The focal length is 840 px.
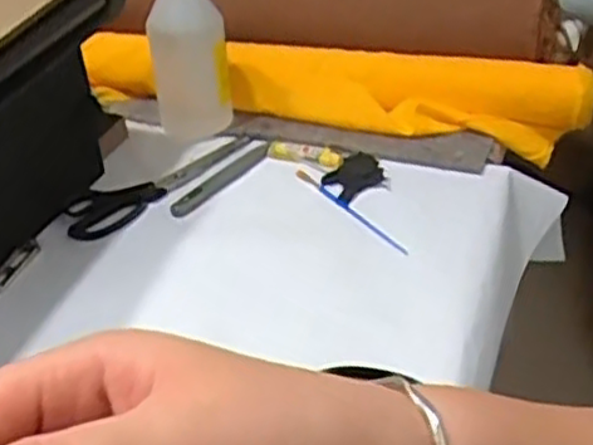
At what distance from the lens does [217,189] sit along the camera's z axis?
815 millimetres

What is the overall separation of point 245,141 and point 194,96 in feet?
0.240

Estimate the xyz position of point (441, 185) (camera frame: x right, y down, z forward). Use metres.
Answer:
(0.140, -0.036, 0.805)

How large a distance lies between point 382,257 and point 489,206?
0.133 metres

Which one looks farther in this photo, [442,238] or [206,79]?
[206,79]

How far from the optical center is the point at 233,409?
215 millimetres

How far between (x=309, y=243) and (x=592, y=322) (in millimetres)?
894

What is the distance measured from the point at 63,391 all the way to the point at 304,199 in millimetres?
582

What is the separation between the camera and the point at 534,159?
0.875m

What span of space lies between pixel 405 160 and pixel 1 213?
0.381 meters

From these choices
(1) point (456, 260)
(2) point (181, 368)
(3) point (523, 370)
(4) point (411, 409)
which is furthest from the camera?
(3) point (523, 370)

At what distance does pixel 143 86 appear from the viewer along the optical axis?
964 millimetres

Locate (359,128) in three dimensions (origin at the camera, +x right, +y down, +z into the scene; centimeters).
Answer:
(6.8, -10.1, 89.8)

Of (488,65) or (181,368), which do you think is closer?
(181,368)

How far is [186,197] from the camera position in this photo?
809 millimetres

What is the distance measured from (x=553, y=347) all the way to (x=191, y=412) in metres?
1.337

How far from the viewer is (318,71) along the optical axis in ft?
3.045

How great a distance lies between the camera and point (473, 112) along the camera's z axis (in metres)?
0.863

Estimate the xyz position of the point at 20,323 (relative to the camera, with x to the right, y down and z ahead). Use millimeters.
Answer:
(-229, 84, 708)

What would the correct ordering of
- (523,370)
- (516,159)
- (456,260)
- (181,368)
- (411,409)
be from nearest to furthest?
(181,368) → (411,409) → (456,260) → (516,159) → (523,370)

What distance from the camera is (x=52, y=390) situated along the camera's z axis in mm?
227

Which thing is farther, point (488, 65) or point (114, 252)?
point (488, 65)

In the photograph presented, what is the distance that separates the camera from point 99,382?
23.0 cm
